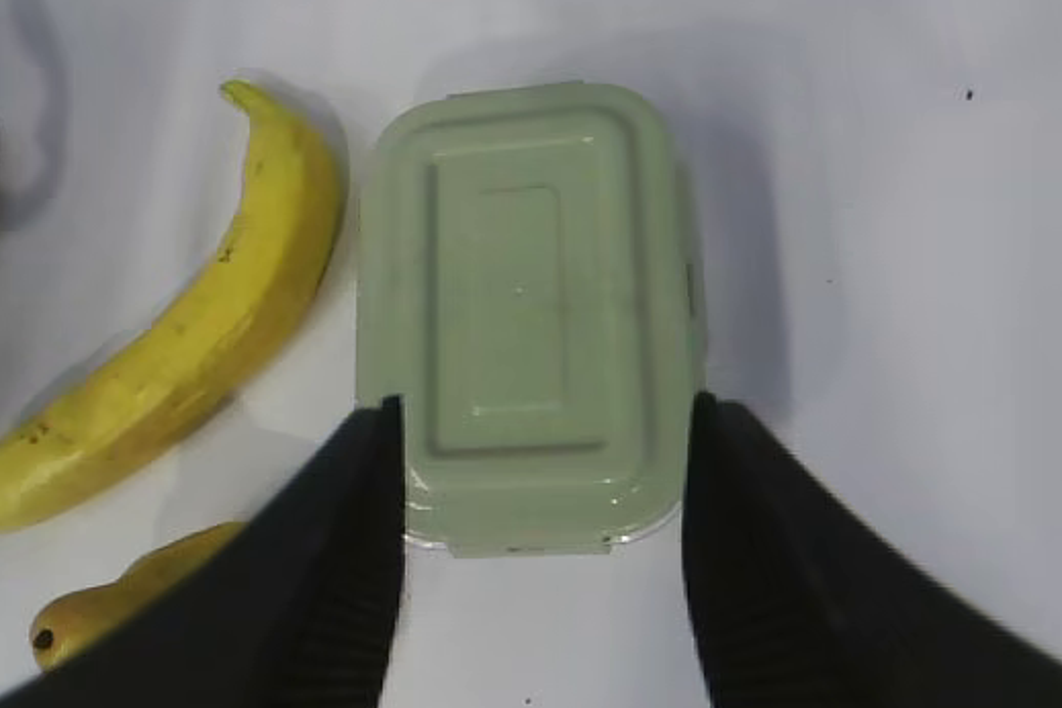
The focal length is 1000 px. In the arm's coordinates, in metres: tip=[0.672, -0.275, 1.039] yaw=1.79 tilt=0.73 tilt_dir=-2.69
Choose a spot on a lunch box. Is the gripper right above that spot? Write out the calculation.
Lunch box: at (520, 310)
Going straight down, the gripper lands at: (650, 516)
Error right in the picture: about -0.037 m
Error up in the picture: about 0.060 m
Picture right, in the arm's axes = (cos(yaw), sin(yaw)) = (cos(1.79), sin(1.79)) = (-0.217, 0.976)
Picture up, in the arm's axes = (-sin(yaw), cos(yaw)) = (-0.976, -0.217)
Move = error right * picture right + error up * picture up = -0.037 * (-0.217, 0.976) + 0.060 * (-0.976, -0.217) = (-0.051, -0.049) m
Goal = tip + move = (0.672, -0.275) + (-0.051, -0.049) = (0.621, -0.324) m
Length of the move = sqrt((-0.051)^2 + (-0.049)^2) = 0.071 m
Lined up (within 0.02 m)? 0.071 >= 0.02, so no
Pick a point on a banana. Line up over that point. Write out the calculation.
Banana: at (177, 359)
Going straight down, the gripper lands at: (650, 516)
Error right in the picture: about -0.163 m
Error up in the picture: about 0.056 m
Picture right, in the arm's axes = (cos(yaw), sin(yaw)) = (cos(1.79), sin(1.79)) = (-0.217, 0.976)
Picture up, in the arm's axes = (-sin(yaw), cos(yaw)) = (-0.976, -0.217)
Move = error right * picture right + error up * picture up = -0.163 * (-0.217, 0.976) + 0.056 * (-0.976, -0.217) = (-0.019, -0.171) m
Goal = tip + move = (0.672, -0.275) + (-0.019, -0.171) = (0.653, -0.446) m
Length of the move = sqrt((-0.019)^2 + (-0.171)^2) = 0.172 m
Already lined up (within 0.02 m)? 0.172 >= 0.02, so no
